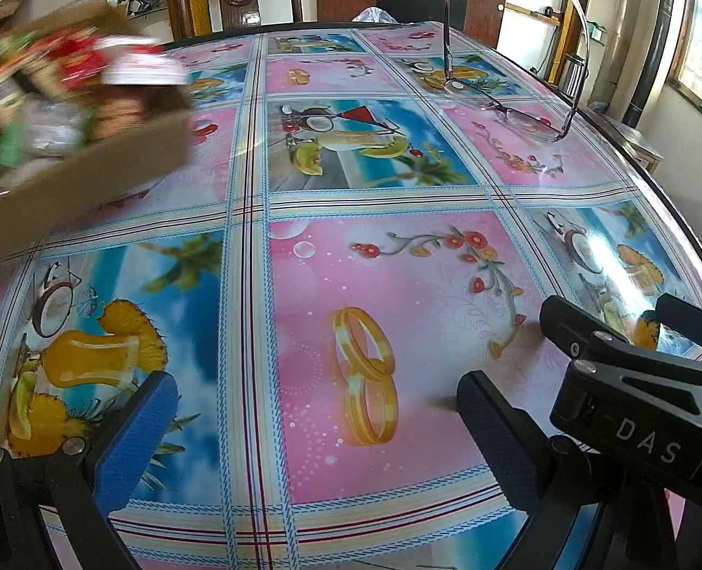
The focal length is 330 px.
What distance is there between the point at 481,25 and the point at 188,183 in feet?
6.510

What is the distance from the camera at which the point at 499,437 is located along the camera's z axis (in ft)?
0.259

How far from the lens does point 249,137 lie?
0.664 ft

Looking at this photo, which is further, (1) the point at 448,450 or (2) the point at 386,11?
(2) the point at 386,11

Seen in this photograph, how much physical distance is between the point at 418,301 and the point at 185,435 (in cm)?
10.6

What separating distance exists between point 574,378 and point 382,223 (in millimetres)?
116

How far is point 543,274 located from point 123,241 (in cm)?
22.2

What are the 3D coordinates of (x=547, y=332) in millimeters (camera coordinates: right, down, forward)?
(88, 22, 129)

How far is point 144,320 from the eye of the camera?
121 millimetres

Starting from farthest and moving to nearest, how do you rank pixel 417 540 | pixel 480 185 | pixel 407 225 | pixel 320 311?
pixel 480 185
pixel 407 225
pixel 320 311
pixel 417 540

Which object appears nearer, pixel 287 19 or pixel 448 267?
pixel 448 267

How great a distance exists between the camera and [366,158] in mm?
196

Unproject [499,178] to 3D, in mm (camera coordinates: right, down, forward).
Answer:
(100, -69, 197)

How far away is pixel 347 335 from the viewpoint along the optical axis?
0.415 ft

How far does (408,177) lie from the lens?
18.8cm

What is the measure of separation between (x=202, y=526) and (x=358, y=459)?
0.191 ft

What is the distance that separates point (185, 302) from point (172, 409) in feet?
0.160

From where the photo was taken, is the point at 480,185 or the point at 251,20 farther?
the point at 251,20

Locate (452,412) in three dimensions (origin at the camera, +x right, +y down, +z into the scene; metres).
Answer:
(0.038, 0.047, 0.112)

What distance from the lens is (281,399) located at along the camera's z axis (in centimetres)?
11.0

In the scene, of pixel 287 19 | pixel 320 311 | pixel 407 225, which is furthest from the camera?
pixel 287 19

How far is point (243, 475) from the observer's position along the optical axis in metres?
0.092

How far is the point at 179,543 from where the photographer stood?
7.4 cm
